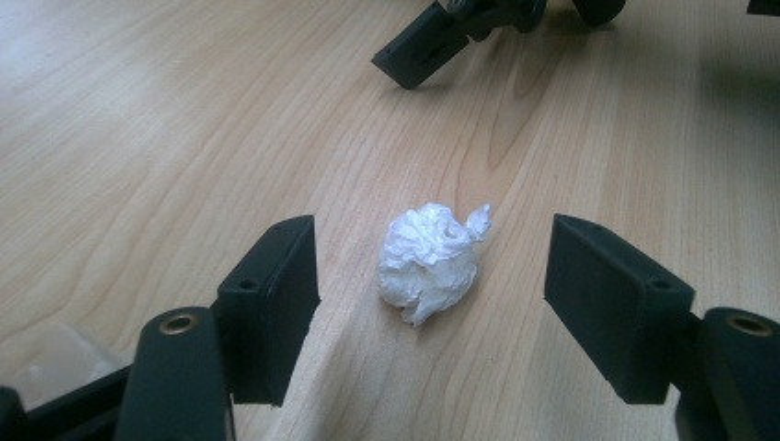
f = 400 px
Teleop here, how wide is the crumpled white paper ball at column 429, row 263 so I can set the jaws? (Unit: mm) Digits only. 33
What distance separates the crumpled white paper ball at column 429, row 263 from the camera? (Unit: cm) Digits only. 11.6
